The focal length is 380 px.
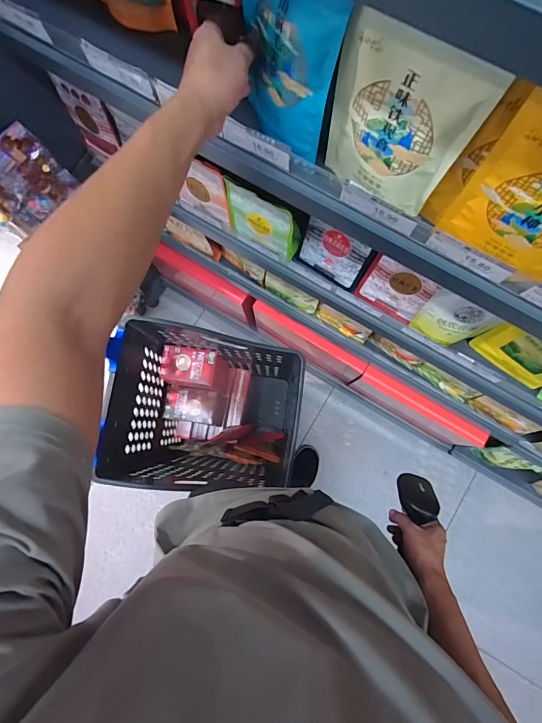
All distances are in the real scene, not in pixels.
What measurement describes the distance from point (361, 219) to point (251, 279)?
1.806 ft

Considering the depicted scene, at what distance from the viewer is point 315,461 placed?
1.435m

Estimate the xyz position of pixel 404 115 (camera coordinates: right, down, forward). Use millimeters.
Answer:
(126, -231, 363)

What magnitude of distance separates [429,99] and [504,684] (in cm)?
177.5

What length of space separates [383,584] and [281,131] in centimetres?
52.5

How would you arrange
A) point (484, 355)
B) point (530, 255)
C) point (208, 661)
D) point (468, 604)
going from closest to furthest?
point (208, 661) → point (530, 255) → point (484, 355) → point (468, 604)

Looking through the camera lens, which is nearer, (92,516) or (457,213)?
(457,213)

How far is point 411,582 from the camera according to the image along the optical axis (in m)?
0.537

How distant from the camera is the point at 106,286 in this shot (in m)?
0.299

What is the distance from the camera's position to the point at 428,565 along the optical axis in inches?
21.88

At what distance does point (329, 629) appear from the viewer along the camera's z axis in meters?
0.280

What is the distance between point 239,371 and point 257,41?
942 millimetres

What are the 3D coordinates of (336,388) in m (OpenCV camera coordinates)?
(0.250, 0.101, 1.455)

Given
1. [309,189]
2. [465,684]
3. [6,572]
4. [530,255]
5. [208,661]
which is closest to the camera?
[6,572]

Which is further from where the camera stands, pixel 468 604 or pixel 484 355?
pixel 468 604

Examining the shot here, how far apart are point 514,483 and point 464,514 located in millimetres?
220

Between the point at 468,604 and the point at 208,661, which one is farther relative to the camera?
the point at 468,604

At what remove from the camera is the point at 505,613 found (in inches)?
53.46

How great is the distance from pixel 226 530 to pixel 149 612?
226 mm

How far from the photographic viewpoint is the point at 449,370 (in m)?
0.798

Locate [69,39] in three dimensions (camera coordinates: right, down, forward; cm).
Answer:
(-26.8, -42.9, 51.0)

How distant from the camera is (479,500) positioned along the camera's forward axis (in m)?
1.405

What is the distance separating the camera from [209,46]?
0.362 metres
